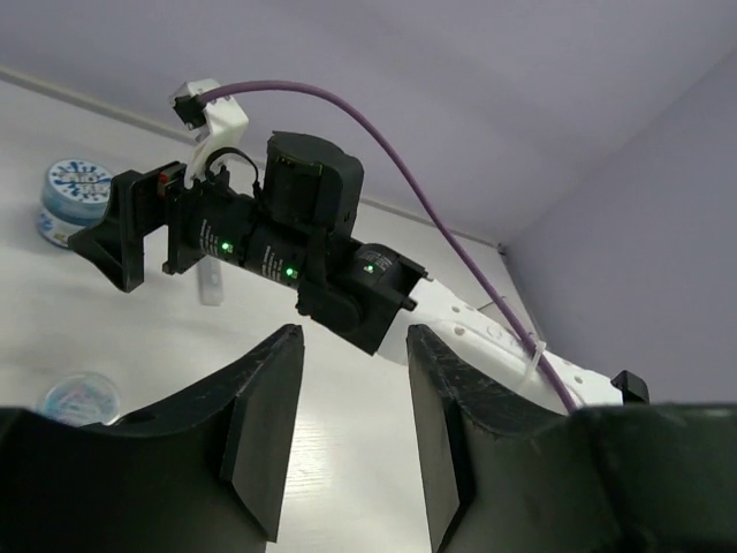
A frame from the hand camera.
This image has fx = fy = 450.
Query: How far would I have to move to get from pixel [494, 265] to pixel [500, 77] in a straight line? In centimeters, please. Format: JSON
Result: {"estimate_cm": 40.0}
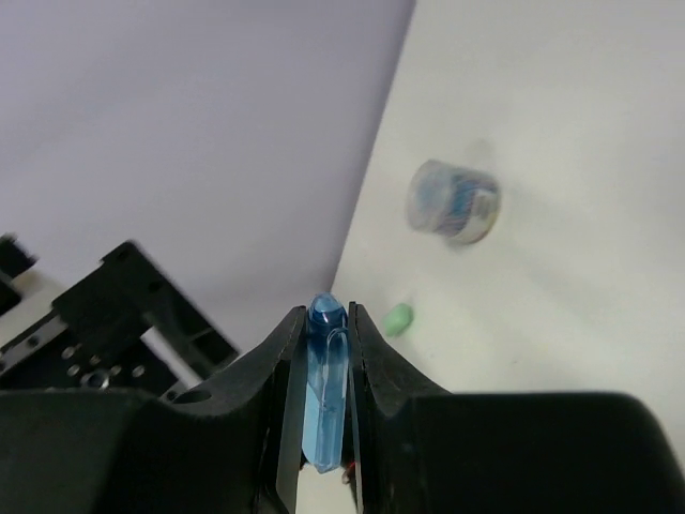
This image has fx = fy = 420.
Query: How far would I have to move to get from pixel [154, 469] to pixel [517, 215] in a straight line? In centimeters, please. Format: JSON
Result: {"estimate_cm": 31.3}
